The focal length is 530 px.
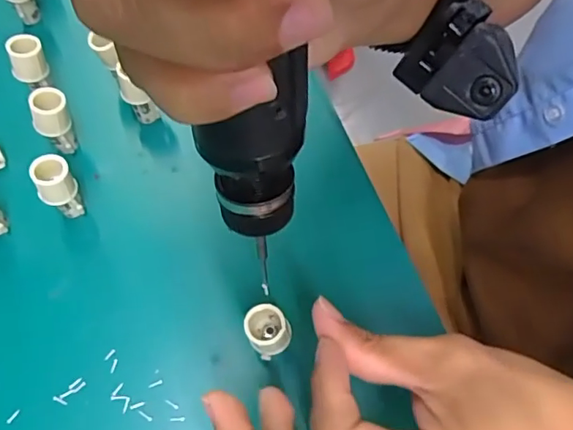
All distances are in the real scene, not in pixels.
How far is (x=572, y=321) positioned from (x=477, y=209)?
0.336 feet

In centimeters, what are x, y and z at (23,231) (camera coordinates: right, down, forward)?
(-15.2, 0.9, 29.6)

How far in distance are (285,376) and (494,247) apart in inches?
7.50

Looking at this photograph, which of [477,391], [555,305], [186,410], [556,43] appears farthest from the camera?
[555,305]

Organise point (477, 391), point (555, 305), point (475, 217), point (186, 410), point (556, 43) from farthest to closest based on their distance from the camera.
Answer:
point (475, 217), point (555, 305), point (556, 43), point (186, 410), point (477, 391)

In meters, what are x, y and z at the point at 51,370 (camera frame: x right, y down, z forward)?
(-0.121, 0.080, 0.262)

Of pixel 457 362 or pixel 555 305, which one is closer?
pixel 457 362

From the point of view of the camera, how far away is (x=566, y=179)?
0.31m

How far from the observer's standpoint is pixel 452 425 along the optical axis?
6.77 inches

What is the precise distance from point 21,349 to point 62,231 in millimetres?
69

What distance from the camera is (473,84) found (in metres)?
0.21

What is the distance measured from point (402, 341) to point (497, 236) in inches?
8.09

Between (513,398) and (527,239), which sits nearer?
(513,398)

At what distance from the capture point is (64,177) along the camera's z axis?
0.27 m

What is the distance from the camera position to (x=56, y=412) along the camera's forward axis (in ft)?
0.83

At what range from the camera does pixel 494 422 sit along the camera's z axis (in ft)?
0.57

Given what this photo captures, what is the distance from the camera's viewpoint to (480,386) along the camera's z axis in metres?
0.18

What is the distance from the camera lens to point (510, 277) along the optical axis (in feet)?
1.19

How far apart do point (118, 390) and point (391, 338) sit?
0.14 meters

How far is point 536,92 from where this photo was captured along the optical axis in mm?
323

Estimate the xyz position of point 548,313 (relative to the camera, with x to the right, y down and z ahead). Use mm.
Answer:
(165, 62, 342)

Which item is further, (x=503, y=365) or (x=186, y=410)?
(x=186, y=410)
